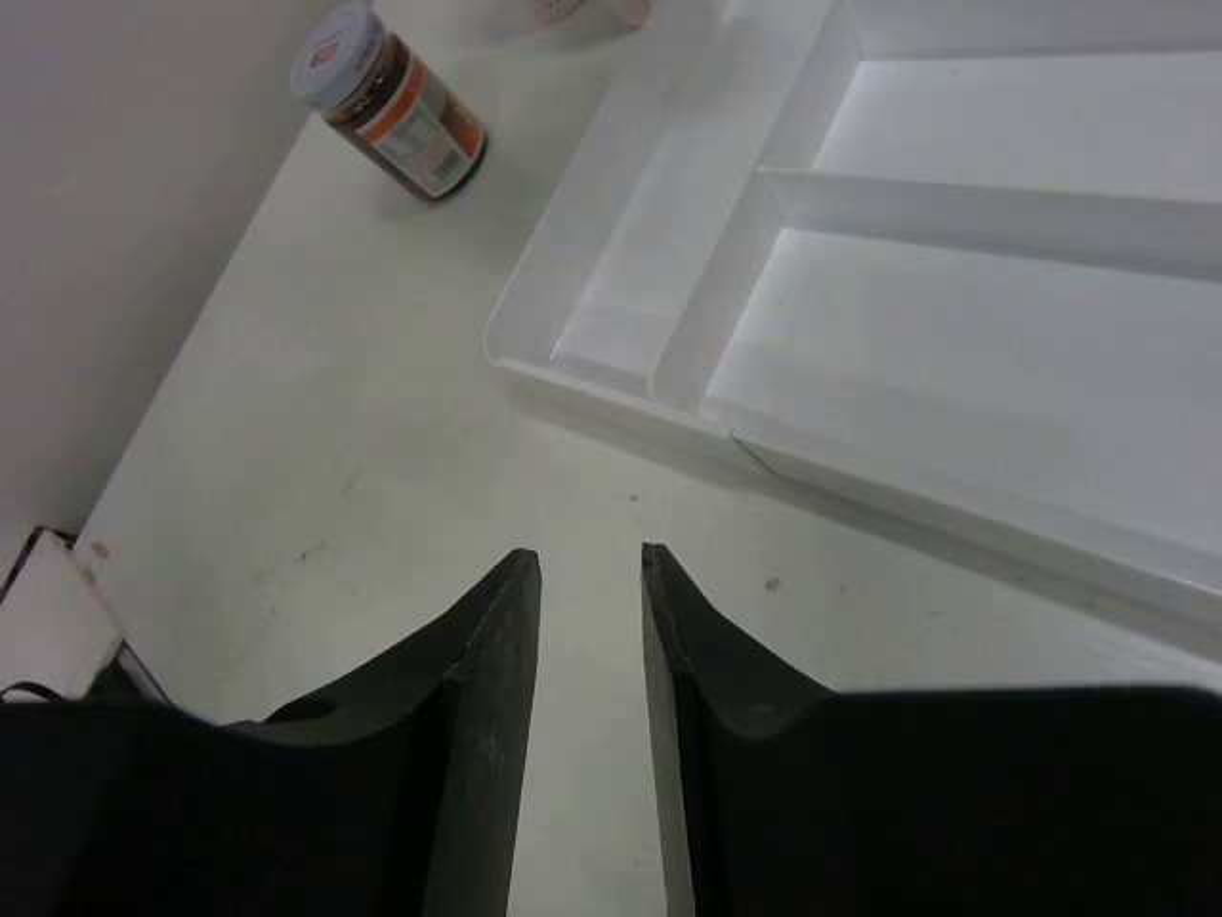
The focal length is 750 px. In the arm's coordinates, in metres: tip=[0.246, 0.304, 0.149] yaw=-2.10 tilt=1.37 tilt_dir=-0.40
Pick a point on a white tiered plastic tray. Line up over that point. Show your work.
White tiered plastic tray: at (892, 247)
Where the gripper would land: (808, 669)
Error right in the image ≈ 0.055 m
Error up in the image ≈ 0.146 m
Image right, in the arm's axes = (cos(yaw), sin(yaw)) = (cos(-2.10), sin(-2.10)) = (-0.505, -0.863)
Image up, in the arm's axes = (-sin(yaw), cos(yaw)) = (0.863, -0.505)
Move = error right × image right + error up × image up = 0.055 × (-0.505, -0.863) + 0.146 × (0.863, -0.505) = (0.098, -0.121) m
Target = tip + move = (0.246, 0.304) + (0.098, -0.121) = (0.344, 0.183) m
Distance to move = √(0.098² + (-0.121)²) = 0.156 m
Lined up already (within 0.02 m)? 0.156 ≥ 0.02, so no
